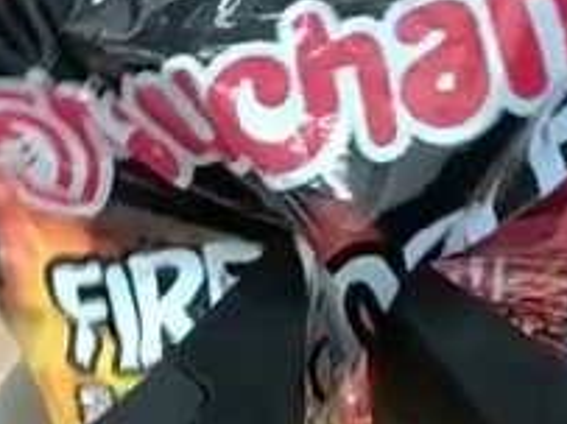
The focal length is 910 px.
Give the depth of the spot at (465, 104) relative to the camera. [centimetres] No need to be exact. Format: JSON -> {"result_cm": 9}
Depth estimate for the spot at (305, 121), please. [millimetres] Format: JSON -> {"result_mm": 87}
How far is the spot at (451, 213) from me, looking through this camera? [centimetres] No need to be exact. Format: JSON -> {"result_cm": 9}
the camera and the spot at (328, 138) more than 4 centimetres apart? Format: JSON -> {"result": true}
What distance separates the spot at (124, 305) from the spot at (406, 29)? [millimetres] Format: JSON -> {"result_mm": 48}
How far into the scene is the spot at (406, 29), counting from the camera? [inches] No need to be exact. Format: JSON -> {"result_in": 3}
